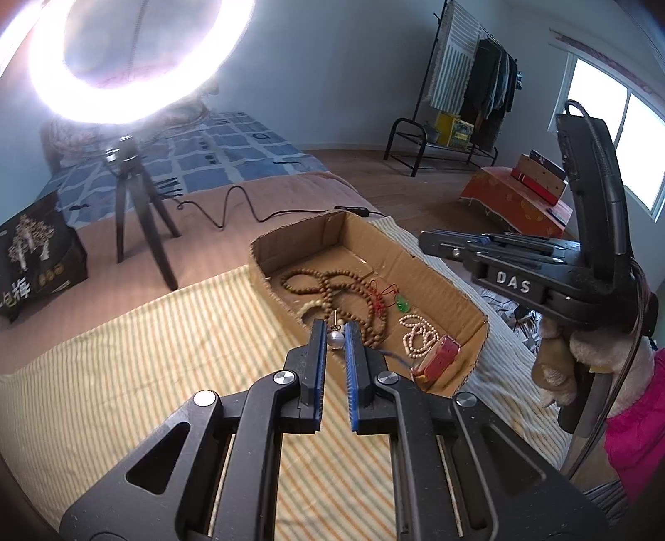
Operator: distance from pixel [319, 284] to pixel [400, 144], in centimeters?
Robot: 217.3 centimeters.
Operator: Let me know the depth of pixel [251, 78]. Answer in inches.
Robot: 47.1 inches.
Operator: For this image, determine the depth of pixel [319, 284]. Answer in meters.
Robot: 0.319 meters.
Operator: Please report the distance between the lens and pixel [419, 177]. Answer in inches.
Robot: 69.1 inches.
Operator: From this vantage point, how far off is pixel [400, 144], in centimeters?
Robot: 209.0 centimeters.
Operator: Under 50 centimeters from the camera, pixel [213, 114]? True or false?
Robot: False.
